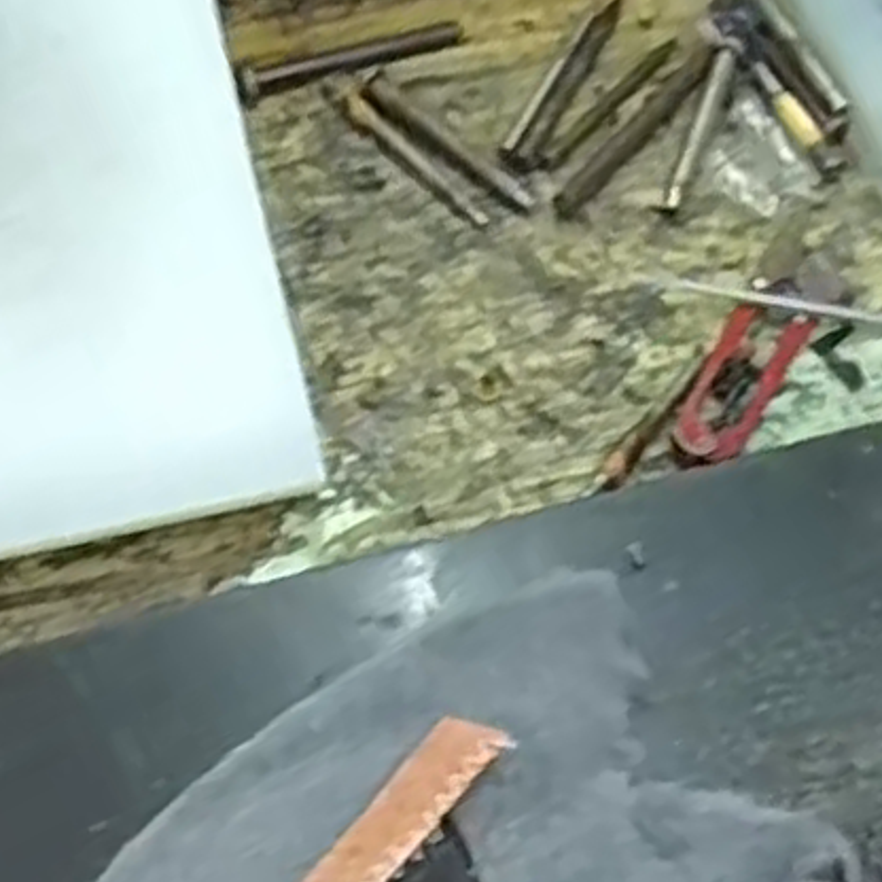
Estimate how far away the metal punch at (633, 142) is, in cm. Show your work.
Edges: (714, 48), (556, 214)
Real size ≈ 8.0 cm
Size in pixels = sqrt((714 - 556)^2 + (214 - 48)^2) = 229 px
Focal length ≈ 1350 px
Distance = focal length * real size / size in pixels = 1350 * 8.0 / 229 = 47.2 cm
